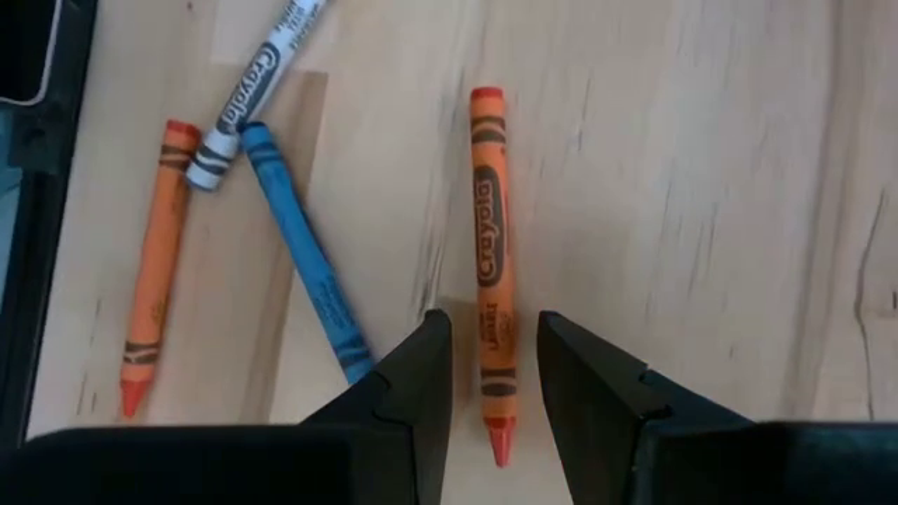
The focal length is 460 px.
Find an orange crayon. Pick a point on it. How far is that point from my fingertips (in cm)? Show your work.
Where the fingertips would meet: pixel (502, 329), depth: about 10.9 cm
Orange crayon: pixel (183, 133), depth: about 13.6 cm
Forward = object depth - fingertip depth = 13.6 - 10.9 = 2.7 cm
Right of the fingertips: about -9.4 cm
Down from the fingertips: about -5.4 cm
Straight-line distance = sqrt(forward^2 + right^2 + down^2) = sqrt(2.7^2 + (-9.4)^2 + (-5.4)^2) = 11.2 cm
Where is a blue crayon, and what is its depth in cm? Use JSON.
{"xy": [316, 272], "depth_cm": 12.2}
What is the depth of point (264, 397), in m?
0.133
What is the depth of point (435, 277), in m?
0.120
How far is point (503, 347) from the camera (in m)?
0.108
